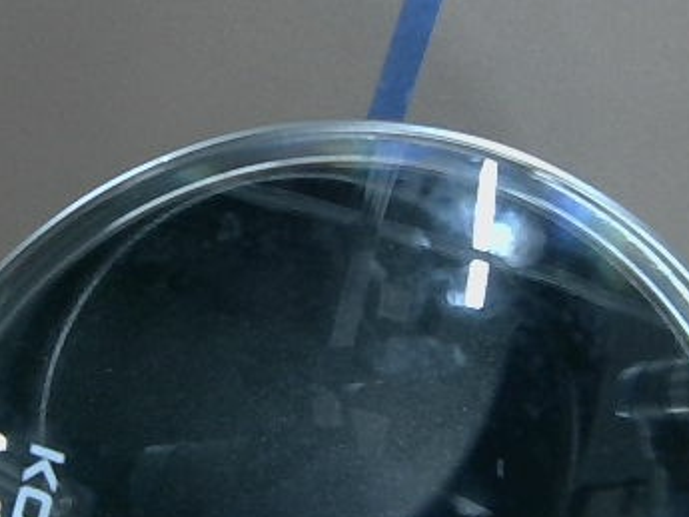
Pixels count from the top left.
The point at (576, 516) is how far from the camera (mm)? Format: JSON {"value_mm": 223}
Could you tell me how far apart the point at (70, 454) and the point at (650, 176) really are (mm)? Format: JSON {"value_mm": 172}
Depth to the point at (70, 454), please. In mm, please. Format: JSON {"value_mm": 209}
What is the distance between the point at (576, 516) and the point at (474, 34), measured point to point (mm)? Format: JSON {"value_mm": 127}
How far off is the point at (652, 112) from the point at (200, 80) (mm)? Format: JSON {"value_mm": 127}
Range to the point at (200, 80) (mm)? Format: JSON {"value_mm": 248}
